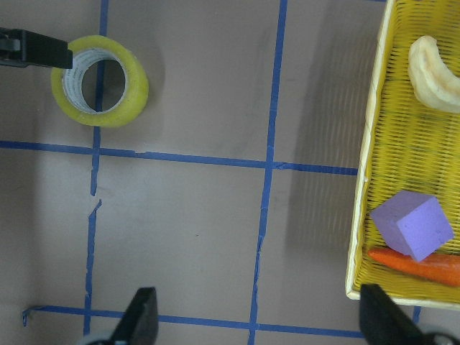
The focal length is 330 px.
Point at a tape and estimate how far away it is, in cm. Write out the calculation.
Location: (90, 49)
Opposite edges: (77, 121), (124, 47)
Apparent span = √((124 − 77)² + (121 − 47)²) = 88 px
Actual span ≈ 10.9 cm
Depth = focal length × actual span ÷ apparent span = 330 × 10.9 ÷ 88 = 40.9 cm
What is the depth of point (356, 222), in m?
0.400
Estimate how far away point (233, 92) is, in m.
0.462
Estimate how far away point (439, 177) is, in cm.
46.3
